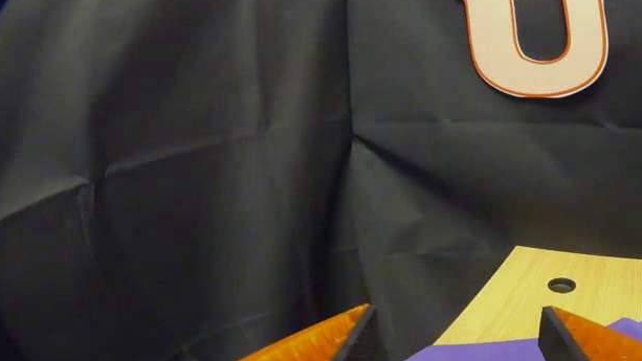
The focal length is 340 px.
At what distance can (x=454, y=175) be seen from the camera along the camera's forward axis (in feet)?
2.59

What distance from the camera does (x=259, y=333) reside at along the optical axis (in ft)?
2.55

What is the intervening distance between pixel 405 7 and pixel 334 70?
0.27 metres

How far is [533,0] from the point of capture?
0.49 metres

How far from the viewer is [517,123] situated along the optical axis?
1.995 ft

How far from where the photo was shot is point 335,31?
0.87 meters

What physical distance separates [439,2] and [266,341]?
1.05 metres

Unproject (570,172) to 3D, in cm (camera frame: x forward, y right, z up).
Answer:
(54.3, 50.1, 1.9)

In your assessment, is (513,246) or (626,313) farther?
(513,246)

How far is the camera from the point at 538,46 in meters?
0.52

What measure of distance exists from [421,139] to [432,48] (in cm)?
26.8

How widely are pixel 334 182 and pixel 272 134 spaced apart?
0.837 ft

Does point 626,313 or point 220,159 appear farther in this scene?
point 220,159

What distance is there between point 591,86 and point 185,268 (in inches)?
36.47

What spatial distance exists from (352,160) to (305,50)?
385 mm

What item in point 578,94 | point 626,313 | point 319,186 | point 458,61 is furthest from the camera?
point 319,186

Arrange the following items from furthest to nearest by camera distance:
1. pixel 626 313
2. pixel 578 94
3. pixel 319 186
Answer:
pixel 319 186, pixel 578 94, pixel 626 313

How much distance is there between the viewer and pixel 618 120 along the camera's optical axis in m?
0.43

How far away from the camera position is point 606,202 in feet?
1.62

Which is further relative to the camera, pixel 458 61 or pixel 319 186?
pixel 319 186

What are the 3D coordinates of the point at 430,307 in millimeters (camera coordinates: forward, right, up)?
(892, 297, -431)

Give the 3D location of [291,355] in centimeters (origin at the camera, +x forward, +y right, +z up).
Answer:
(11.1, -1.8, -7.2)

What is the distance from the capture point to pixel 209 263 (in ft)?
2.32
